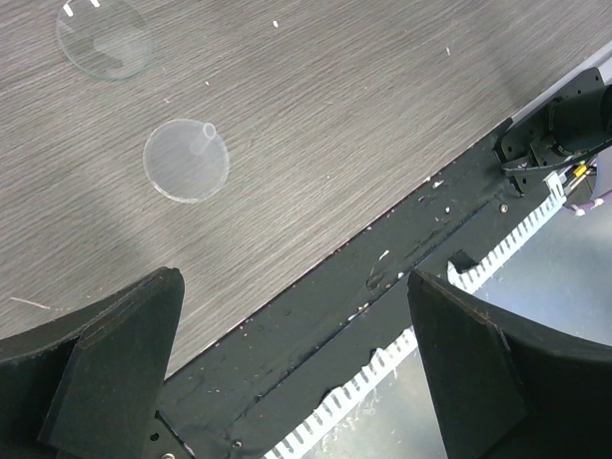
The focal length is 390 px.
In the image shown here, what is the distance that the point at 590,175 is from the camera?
1.618ft

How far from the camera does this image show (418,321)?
137 mm

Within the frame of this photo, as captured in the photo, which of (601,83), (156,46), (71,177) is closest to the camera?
(71,177)

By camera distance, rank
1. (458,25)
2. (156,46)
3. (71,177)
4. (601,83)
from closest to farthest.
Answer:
(71,177), (156,46), (458,25), (601,83)

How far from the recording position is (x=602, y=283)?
0.498 m

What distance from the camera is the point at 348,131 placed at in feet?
1.160

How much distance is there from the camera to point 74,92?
268 millimetres

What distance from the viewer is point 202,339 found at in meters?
0.303

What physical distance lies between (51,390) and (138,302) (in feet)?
0.126

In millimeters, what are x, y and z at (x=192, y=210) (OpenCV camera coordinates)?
(-87, -15, 300)

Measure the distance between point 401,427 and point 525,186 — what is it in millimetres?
287

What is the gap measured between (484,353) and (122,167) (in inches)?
10.54

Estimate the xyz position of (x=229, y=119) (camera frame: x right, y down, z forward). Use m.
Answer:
(-0.061, -0.088, 0.310)

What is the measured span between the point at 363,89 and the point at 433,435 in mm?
346

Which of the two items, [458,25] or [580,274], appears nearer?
[458,25]

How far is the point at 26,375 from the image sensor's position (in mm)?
64

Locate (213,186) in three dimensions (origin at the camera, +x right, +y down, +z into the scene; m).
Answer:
(-0.072, -0.034, 0.306)

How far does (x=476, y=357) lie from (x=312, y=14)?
330mm

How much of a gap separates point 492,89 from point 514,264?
19.5 centimetres

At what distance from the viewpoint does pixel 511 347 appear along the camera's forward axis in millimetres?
79

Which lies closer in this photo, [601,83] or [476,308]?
[476,308]

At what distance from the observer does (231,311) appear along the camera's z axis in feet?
1.023

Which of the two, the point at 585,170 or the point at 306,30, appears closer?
the point at 306,30
